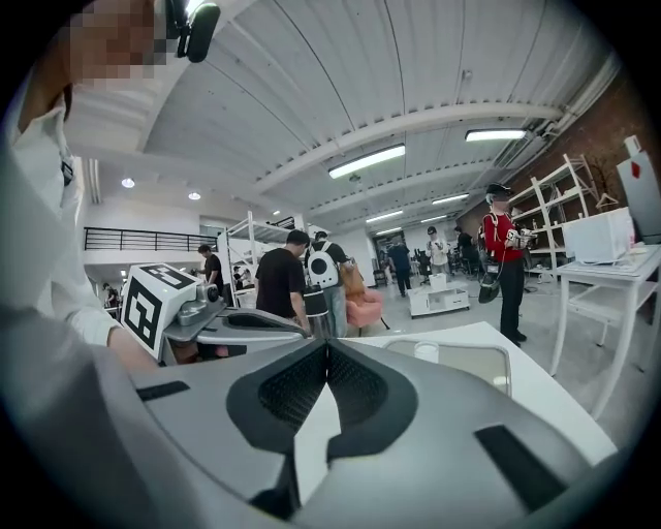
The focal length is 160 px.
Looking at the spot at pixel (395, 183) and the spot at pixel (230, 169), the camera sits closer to the spot at pixel (230, 169).
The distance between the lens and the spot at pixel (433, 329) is 185 cm.
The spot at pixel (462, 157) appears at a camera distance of 248 cm.
